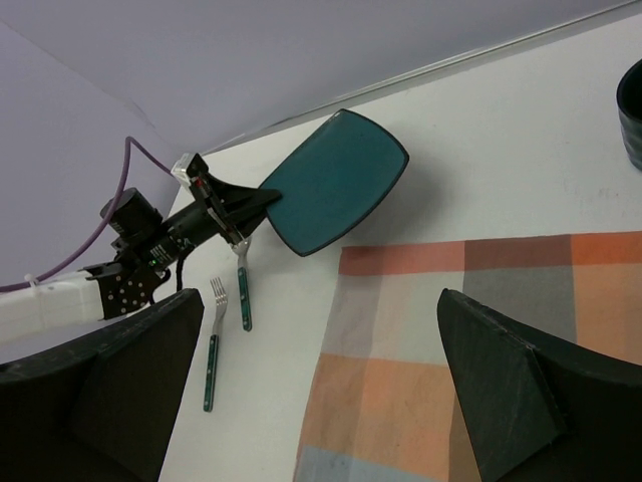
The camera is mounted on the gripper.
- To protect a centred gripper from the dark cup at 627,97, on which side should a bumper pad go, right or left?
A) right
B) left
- A)
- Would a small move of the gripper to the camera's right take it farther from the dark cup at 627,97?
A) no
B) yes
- A)
